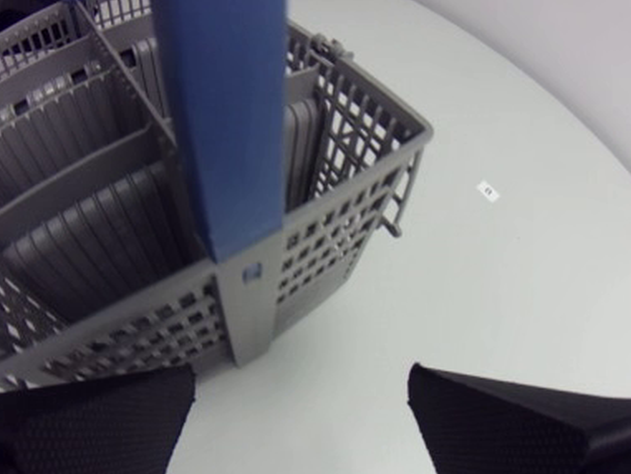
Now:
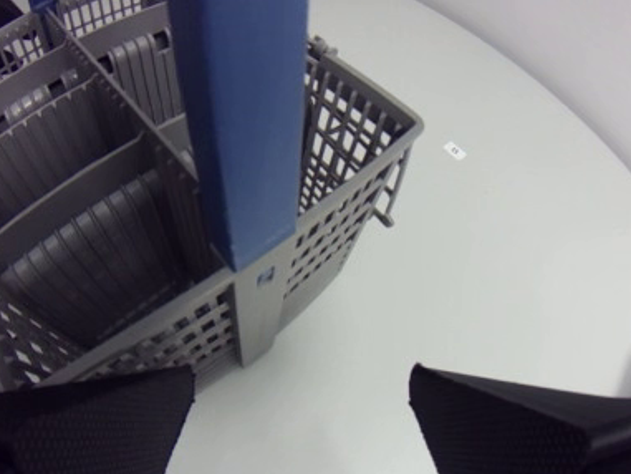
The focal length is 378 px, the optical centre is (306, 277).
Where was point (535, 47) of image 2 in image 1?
[568, 74]
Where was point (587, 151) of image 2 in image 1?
[617, 188]
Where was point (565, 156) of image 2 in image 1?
[596, 194]
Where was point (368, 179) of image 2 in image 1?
moved
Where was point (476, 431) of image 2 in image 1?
on the gripper
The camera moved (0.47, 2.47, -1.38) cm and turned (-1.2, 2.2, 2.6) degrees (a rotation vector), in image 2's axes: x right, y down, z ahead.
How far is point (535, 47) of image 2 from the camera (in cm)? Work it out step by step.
In image 1: (568, 74)
Lens distortion: too large to triangulate
Depth ≈ 36.8 cm
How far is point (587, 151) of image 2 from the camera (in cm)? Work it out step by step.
In image 1: (617, 188)
Lens distortion: too large to triangulate
Depth ≈ 33.4 cm
